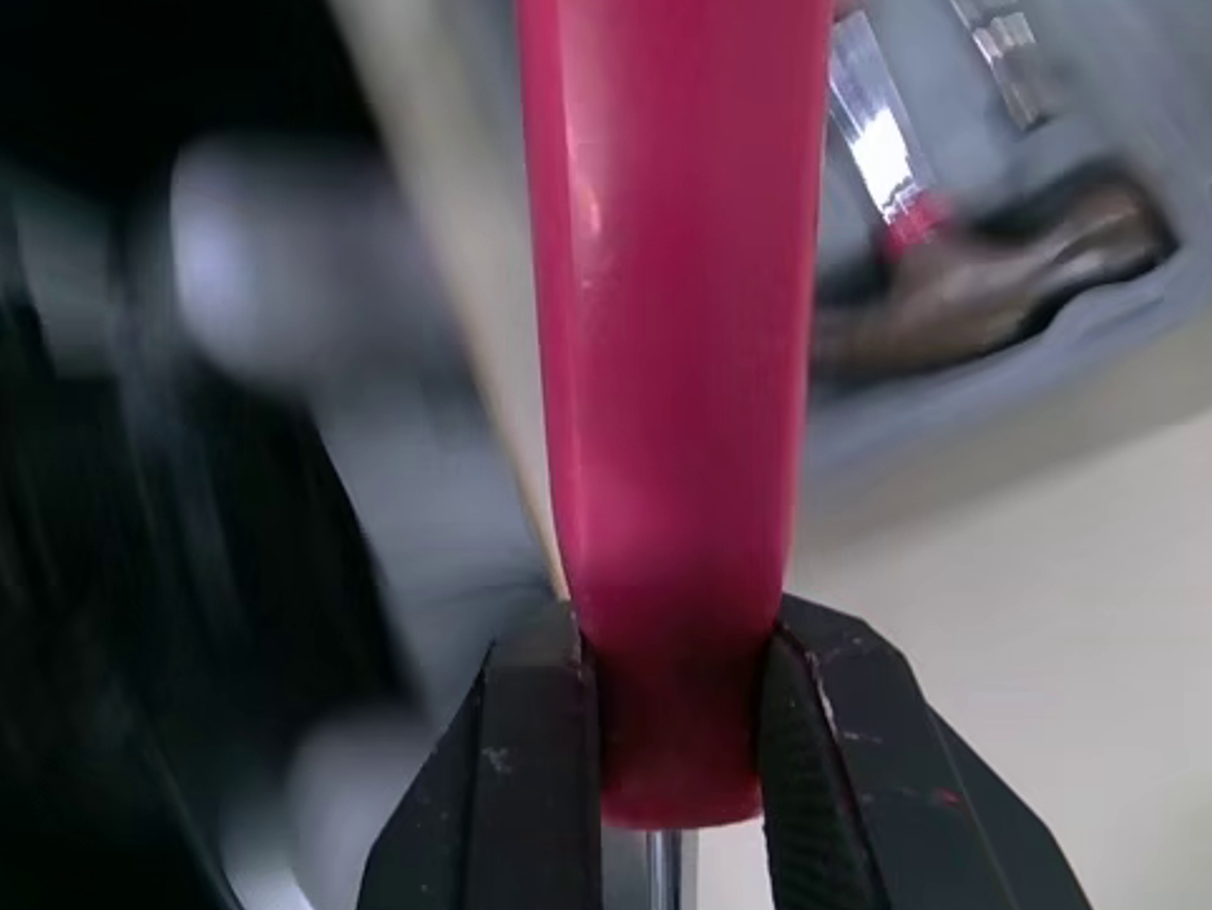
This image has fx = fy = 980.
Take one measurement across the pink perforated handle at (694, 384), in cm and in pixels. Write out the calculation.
Real size ≈ 2.1 cm
Edge pixels: (544, 384), (803, 384)
Size in pixels = 803 - 544 = 259 px
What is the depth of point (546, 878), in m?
0.061
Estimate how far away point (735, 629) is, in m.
0.084
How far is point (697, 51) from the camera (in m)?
0.068
